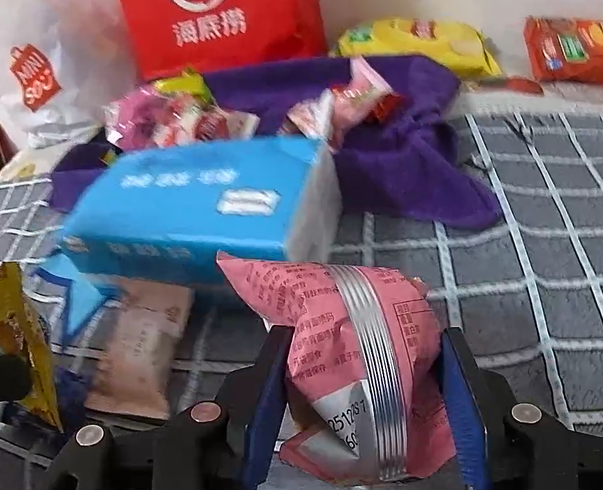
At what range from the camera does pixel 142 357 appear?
0.182 m

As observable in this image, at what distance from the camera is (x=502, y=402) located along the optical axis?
0.255 feet

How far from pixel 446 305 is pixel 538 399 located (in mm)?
66

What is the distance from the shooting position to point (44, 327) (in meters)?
0.147

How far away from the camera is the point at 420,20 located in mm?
421

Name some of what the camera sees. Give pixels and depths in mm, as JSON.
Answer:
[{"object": "pink foil snack bag", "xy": [359, 365], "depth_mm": 97}]

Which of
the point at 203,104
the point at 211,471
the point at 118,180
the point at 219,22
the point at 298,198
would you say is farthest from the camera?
the point at 219,22

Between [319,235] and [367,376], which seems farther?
[319,235]

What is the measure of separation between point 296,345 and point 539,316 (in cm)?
12.9

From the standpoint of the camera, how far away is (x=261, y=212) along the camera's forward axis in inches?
7.00

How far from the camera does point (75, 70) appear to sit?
1.404ft

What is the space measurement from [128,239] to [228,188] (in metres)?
0.059

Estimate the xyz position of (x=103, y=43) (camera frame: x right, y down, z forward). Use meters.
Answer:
(-0.276, -0.261, 0.437)

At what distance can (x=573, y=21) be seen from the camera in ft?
1.179

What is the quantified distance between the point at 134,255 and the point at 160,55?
0.355 m

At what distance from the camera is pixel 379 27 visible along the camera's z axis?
408 mm

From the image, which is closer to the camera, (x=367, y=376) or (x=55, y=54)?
(x=367, y=376)

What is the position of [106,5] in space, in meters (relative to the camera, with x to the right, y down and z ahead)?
(-0.293, -0.329, 0.443)
